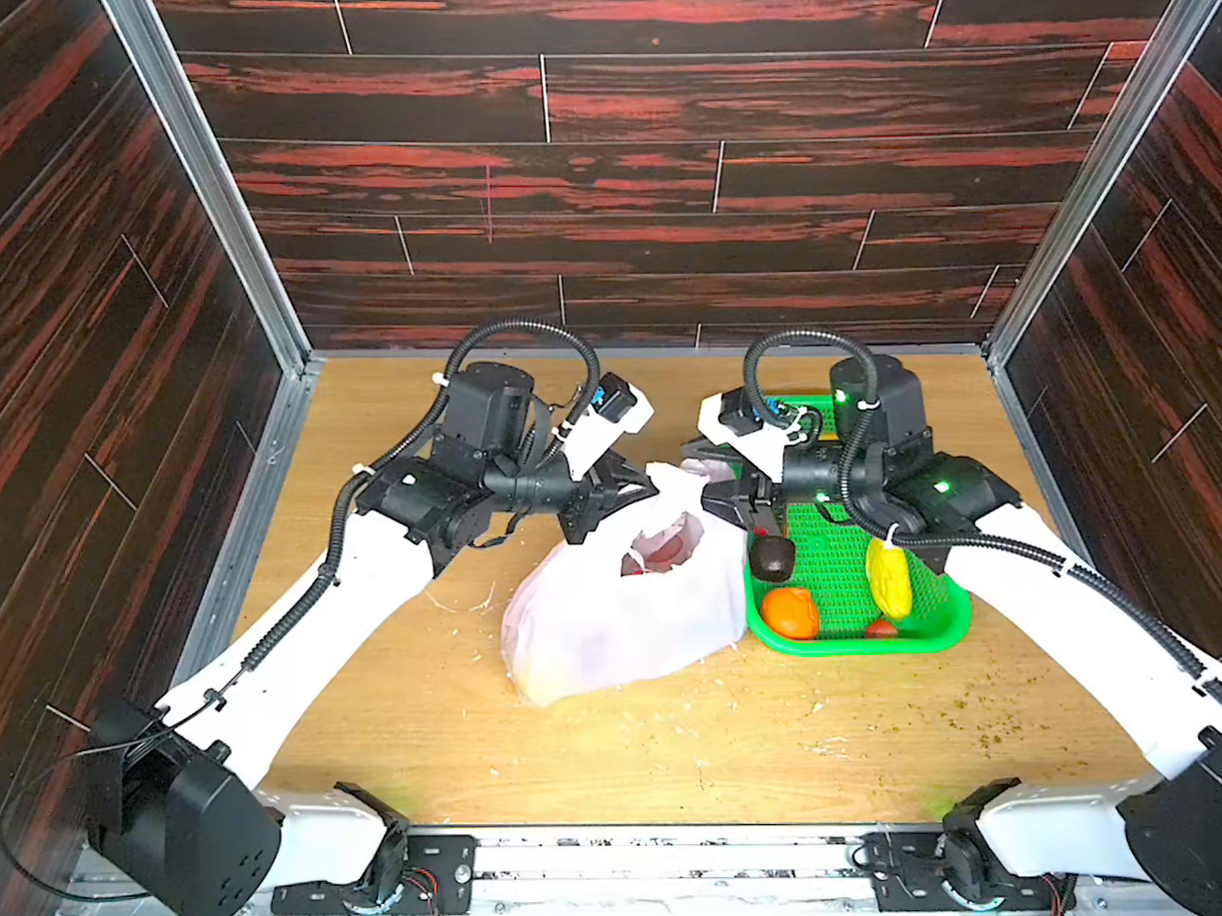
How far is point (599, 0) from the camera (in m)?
0.810
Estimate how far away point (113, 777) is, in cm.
40.6
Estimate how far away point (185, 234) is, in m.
0.962
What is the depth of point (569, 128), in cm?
92.4
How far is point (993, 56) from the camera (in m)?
0.867
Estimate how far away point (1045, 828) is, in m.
0.573
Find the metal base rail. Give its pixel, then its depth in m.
(554, 891), 0.760 m
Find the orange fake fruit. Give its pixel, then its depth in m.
(791, 612), 0.867 m
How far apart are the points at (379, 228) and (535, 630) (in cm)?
63.8
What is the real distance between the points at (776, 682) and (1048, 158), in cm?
79.1
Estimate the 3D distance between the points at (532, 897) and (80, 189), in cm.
86.7
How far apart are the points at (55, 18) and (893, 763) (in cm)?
118.3
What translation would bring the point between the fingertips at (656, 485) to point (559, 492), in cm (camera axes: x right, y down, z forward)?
-9.0, 0.0, -7.5
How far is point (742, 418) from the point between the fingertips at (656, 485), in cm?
15.7
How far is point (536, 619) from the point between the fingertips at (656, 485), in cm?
18.3
